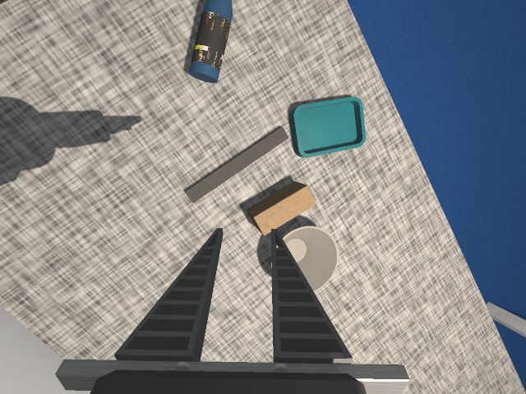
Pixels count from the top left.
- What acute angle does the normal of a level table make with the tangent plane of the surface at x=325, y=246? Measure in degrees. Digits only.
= 33
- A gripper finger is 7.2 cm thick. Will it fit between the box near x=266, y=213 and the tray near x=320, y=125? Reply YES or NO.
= NO.
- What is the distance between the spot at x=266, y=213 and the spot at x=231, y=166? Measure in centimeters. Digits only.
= 10.3
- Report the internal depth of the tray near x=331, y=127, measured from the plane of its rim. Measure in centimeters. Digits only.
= 1.8
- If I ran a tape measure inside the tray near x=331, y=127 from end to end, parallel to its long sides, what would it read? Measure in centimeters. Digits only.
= 12.3
